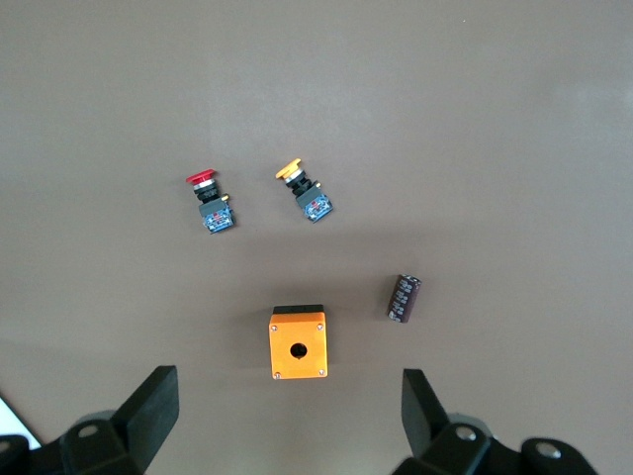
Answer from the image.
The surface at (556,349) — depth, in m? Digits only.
0.569
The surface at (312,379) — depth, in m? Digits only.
0.568
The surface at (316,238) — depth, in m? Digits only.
0.528
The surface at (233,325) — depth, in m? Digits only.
0.549
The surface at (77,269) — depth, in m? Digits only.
0.528
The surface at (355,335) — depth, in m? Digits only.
0.557
